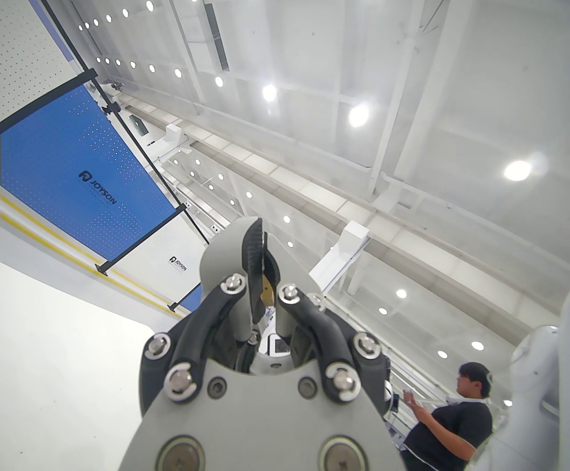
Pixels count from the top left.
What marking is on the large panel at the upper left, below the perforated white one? It has a dark logo with the word JOYSON on it.
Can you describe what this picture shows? A robot gripper points up into a bright white indoor space with ceiling lights, blue and white panels on the left, and a man standing at the lower right looking at something in his hands.
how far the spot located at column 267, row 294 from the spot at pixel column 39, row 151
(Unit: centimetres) roughly 193.3 centimeters
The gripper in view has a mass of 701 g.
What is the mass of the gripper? 701 g
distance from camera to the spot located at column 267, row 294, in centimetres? roughly 13.7 centimeters
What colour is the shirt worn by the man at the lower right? His shirt is black or very dark, with a light trim.
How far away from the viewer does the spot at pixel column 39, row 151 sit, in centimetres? roughly 124.0 centimeters
